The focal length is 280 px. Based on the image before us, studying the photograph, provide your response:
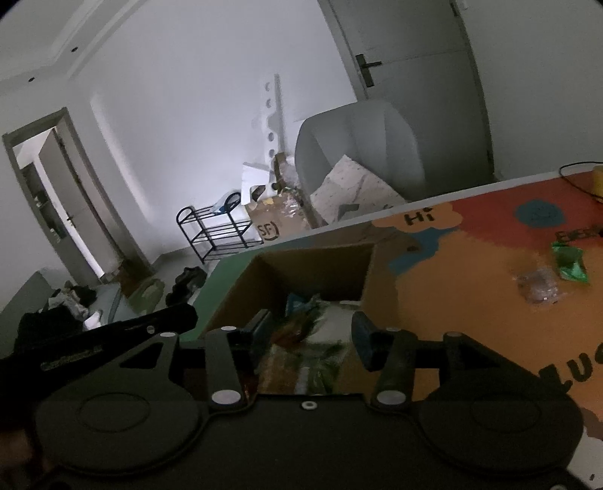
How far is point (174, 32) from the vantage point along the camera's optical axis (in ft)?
4.656

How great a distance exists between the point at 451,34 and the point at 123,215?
10.065 ft

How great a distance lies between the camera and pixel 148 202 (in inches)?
90.55

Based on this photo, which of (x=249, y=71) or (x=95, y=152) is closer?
(x=249, y=71)

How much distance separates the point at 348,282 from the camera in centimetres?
30.8

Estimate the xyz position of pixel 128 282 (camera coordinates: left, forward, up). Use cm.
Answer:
(181.8, 239.5, -33.1)

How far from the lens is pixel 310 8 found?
128.7cm

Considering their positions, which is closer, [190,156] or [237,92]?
[237,92]

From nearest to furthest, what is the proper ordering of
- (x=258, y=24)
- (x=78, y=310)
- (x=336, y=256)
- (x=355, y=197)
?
1. (x=336, y=256)
2. (x=355, y=197)
3. (x=78, y=310)
4. (x=258, y=24)

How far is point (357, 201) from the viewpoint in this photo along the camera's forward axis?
3.266 ft

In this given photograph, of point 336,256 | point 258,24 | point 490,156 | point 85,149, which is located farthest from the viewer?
point 85,149

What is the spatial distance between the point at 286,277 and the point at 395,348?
26.2 cm

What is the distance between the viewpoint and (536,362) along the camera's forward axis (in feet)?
0.611

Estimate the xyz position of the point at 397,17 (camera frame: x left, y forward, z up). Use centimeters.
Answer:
(-53.9, 123.6, 142.9)

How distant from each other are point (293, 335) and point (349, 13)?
6.077 feet

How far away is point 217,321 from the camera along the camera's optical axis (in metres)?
0.265

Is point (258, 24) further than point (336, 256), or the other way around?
point (258, 24)

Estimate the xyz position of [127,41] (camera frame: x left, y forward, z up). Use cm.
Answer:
(147.2, 143.1, 167.6)

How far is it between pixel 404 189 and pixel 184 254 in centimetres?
226.3

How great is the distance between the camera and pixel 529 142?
1.053m

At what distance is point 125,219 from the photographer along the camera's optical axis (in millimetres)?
2295

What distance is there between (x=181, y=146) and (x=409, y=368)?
7.538ft

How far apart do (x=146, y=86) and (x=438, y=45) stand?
7.003ft
